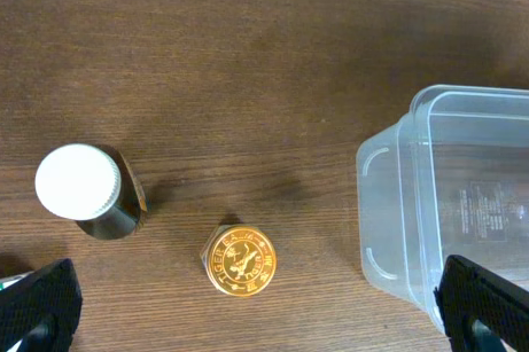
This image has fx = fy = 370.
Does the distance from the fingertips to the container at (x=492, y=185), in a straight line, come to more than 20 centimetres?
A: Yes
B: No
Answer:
A
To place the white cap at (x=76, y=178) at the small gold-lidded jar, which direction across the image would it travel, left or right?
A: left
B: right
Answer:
B
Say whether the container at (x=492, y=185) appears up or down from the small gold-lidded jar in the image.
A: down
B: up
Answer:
B
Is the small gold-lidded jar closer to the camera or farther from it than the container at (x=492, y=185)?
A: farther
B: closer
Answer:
B
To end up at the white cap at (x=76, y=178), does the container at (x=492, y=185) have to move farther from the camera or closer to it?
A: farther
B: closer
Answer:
B
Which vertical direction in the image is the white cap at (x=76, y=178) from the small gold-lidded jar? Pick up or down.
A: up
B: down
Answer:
A
